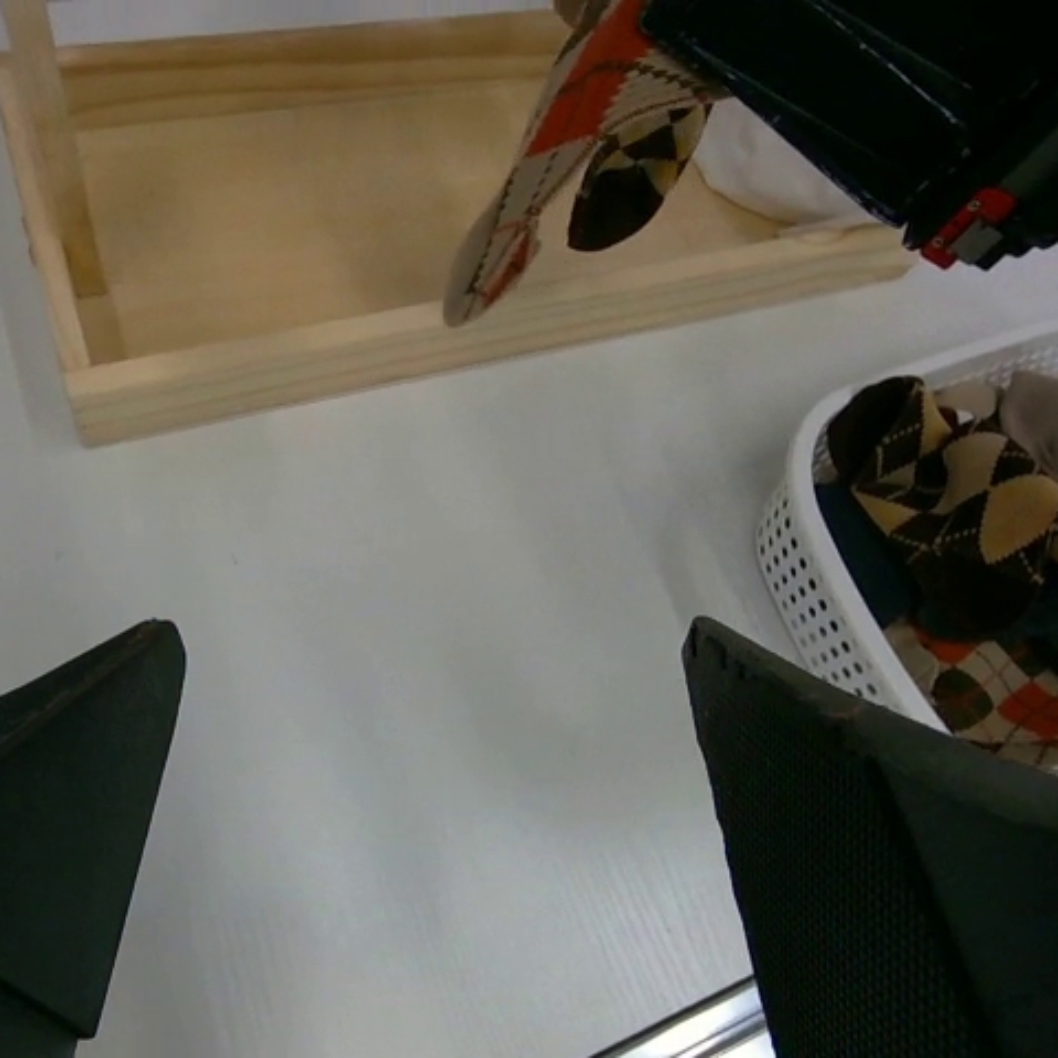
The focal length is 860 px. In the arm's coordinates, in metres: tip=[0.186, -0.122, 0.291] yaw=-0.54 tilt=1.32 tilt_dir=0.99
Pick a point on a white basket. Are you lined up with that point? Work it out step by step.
White basket: at (836, 633)
Spot straight below the gripper: (322, 829)
Error right in the picture ≈ 0.242 m
Error up in the picture ≈ 0.091 m
Picture right, in the arm's axes = (cos(yaw), sin(yaw)) = (cos(-0.54), sin(-0.54)) = (0.858, -0.514)
Picture up, in the arm's axes = (-sin(yaw), cos(yaw)) = (0.514, 0.858)
Move = error right × picture right + error up × picture up = 0.242 × (0.858, -0.514) + 0.091 × (0.514, 0.858) = (0.254, -0.046) m
New position = tip + move = (0.186, -0.122) + (0.254, -0.046) = (0.440, -0.168) m
Distance to move = √(0.254² + (-0.046)²) = 0.258 m
Lined up (within 0.02 m)? 0.258 ≥ 0.02, so no
